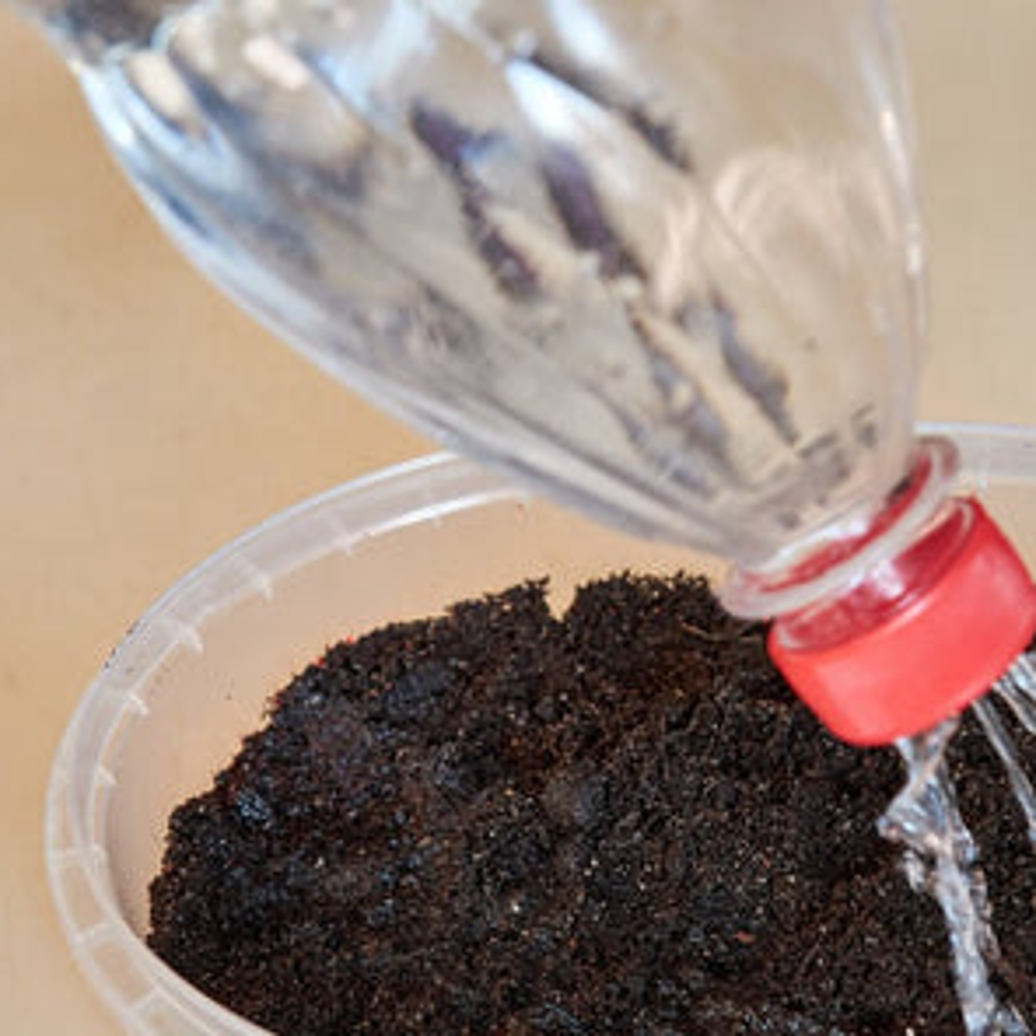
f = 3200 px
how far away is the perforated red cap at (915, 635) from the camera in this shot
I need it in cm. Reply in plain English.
The camera is 38.0 cm from the perforated red cap at (915, 635).
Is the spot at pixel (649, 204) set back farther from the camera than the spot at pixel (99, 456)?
no
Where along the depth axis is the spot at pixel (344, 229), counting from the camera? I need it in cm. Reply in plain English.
I'd say 36.3 cm.
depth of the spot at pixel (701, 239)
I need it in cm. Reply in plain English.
Somewhere near 37.0 cm.
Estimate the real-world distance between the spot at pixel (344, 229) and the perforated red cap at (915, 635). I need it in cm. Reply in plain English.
Straight line: 8.2 cm.
